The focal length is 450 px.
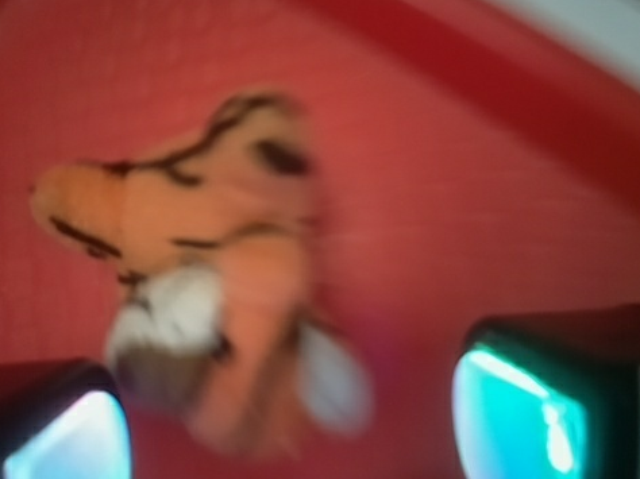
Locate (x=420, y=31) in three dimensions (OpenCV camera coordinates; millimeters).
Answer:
(23, -47, 100)

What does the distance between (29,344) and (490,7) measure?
5.16 inches

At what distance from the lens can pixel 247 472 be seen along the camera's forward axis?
0.098 metres

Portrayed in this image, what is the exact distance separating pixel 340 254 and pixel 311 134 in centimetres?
3.0

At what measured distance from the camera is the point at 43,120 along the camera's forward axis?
108 mm

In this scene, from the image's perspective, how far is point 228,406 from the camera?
2.55 inches

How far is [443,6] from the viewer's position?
0.310 ft

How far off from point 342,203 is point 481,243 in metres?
0.033

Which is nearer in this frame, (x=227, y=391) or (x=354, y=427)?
(x=227, y=391)

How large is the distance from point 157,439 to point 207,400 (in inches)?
1.79

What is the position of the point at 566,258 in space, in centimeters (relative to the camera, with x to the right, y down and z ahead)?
(5.6, 0.4, 10.3)

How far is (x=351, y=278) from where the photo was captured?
0.337 feet

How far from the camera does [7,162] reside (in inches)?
4.22

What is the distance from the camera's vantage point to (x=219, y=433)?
66 mm

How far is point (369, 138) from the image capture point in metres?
0.107

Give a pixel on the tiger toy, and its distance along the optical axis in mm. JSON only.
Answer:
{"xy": [207, 261], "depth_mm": 66}
